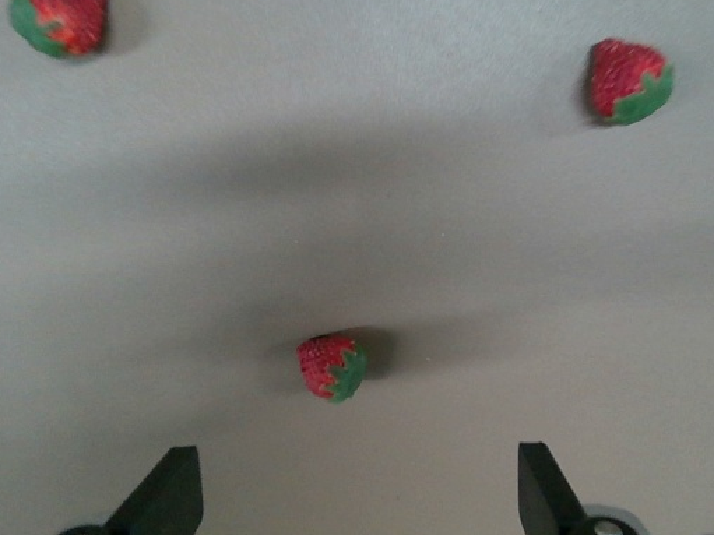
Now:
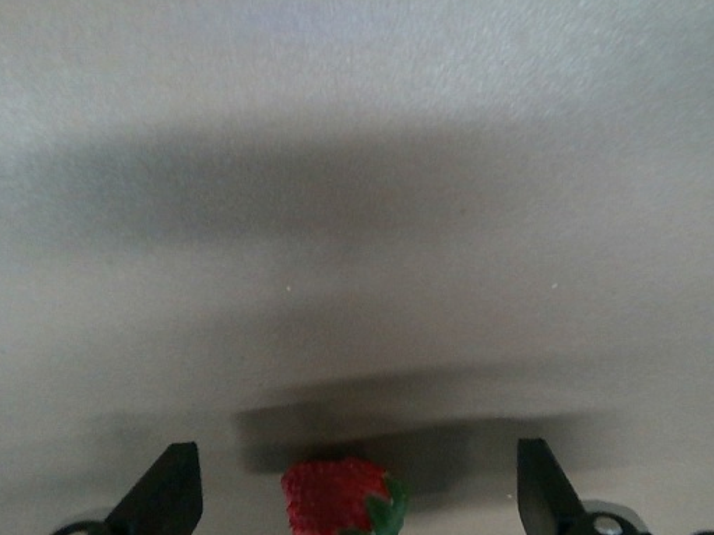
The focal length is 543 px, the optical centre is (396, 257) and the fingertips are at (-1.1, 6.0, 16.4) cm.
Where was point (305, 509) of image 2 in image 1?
[309, 359]
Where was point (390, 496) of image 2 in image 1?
[355, 351]
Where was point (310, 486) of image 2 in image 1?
[313, 349]
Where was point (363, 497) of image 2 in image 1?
[341, 352]
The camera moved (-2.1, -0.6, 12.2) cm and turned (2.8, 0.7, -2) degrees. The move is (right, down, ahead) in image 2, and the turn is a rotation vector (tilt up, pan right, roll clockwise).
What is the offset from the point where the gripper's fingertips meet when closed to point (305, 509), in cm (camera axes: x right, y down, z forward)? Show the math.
Match in image 1: (309, 359)
Lens distortion: small
With the camera's turn undone = (309, 359) rotated by (-2.8, -0.7, 2) degrees = (297, 384)
Parallax in y = 384 - 509 = -125 px
Pixels from centre = 384 - 257 = 127 px
Depth = (focal length * move down - pixels from centre * move ahead) / parallax = (543 * (-0.6) - 127 * 12.2) / (-125) = (-325.8 - 1549.4) / (-125) = -1875.2 / (-125) = 15.0 cm
Right of the camera = (x - centre x) * depth / focal length = (305 - 396) * 15.0 / 543 = -2.5 cm
Down from the camera = (y - centre y) * depth / focal length = (509 - 257) * 15.0 / 543 = 7.0 cm
Offset = (right, down, depth) - fingertips = (-2.5, 7.0, 15.0) - (-1.1, 6.0, 16.4) = (-1.4, 1.0, -1.4) cm
Between the fingers? yes
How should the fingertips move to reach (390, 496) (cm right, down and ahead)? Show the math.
Match in image 1: (355, 351)
Lens distortion: small
With the camera's turn undone = (355, 351) rotated by (-2.8, -0.7, 2) degrees = (344, 377)
Parallax in y = 377 - 496 = -119 px
Pixels from centre = 377 - 257 = 120 px
Depth = (focal length * move down - pixels from centre * move ahead) / parallax = (543 * (-0.6) - 120 * 12.2) / (-119) = (-325.8 - 1464) / (-119) = -1789.8 / (-119) = 15.0 cm
Right of the camera = (x - centre x) * depth / focal length = (390 - 396) * 15.0 / 543 = -0.2 cm
Down from the camera = (y - centre y) * depth / focal length = (496 - 257) * 15.0 / 543 = 6.6 cm
Offset = (right, down, depth) - fingertips = (-0.2, 6.6, 15.0) - (-1.1, 6.0, 16.4) = (0.9, 0.6, -1.4) cm
Between the fingers? yes
